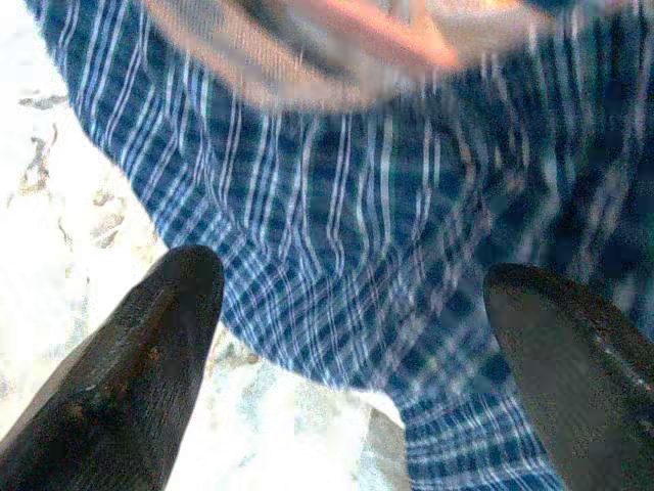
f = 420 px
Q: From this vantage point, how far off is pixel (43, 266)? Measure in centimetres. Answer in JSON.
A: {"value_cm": 79.5}
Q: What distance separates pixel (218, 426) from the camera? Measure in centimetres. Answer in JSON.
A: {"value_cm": 66.0}
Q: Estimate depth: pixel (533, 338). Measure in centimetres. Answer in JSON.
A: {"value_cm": 8.1}
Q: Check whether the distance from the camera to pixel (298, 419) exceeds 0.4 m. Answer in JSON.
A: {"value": true}
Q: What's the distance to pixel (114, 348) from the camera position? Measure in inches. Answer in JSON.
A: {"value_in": 2.4}
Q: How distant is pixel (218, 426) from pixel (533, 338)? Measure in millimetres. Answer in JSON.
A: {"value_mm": 676}
